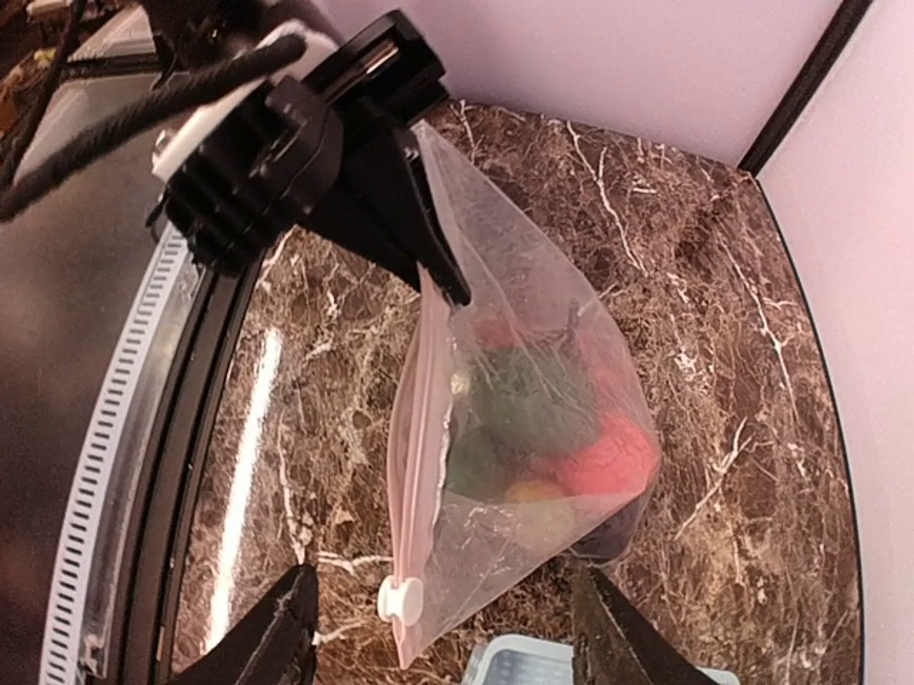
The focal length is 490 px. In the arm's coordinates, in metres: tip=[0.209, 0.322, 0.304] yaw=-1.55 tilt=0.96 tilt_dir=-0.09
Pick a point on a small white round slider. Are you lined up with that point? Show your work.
Small white round slider: pixel (397, 602)
Where the gripper would land if lowered vertically: (415, 591)
Error right in the image ≈ -0.006 m
Error up in the image ≈ -0.005 m
Image right, in the arm's axes = (cos(yaw), sin(yaw)) = (cos(-1.55), sin(-1.55)) = (0.021, -1.000)
Image up, in the arm's axes = (-sin(yaw), cos(yaw)) = (1.000, 0.021)
Move = error right × image right + error up × image up = -0.006 × (0.021, -1.000) + (-0.005) × (1.000, 0.021) = (-0.005, 0.006) m
New position = tip + move = (0.209, 0.322) + (-0.005, 0.006) = (0.204, 0.328) m
Length of the move = √((-0.005)² + 0.006²) = 0.008 m
Lined up (within 0.02 m)? 0.008 < 0.02, so yes
